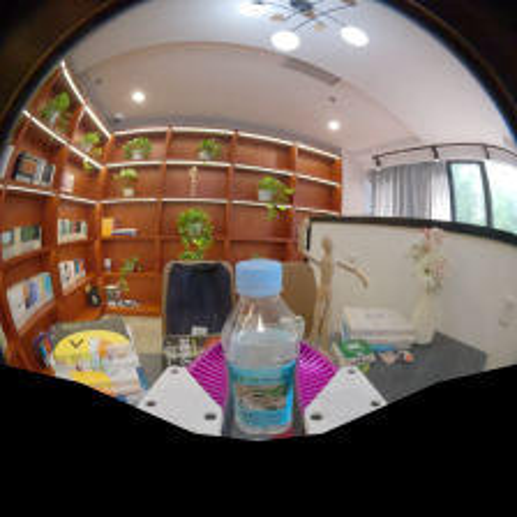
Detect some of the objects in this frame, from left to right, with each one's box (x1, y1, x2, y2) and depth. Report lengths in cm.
1. green potted plant: [113, 168, 138, 196]; 176.0 cm
2. green potted plant: [118, 256, 141, 293]; 202.1 cm
3. green potted plant: [122, 136, 152, 159]; 171.4 cm
4. dark office chair: [162, 261, 235, 335]; 92.7 cm
5. book: [164, 335, 222, 367]; 40.3 cm
6. green potted plant: [175, 208, 215, 261]; 211.1 cm
7. green potted plant: [196, 138, 222, 162]; 201.0 cm
8. green potted plant: [258, 175, 293, 219]; 232.7 cm
9. wooden mannequin figure: [298, 219, 369, 353]; 43.7 cm
10. book: [330, 339, 376, 367]; 38.2 cm
11. book: [342, 307, 415, 337]; 51.7 cm

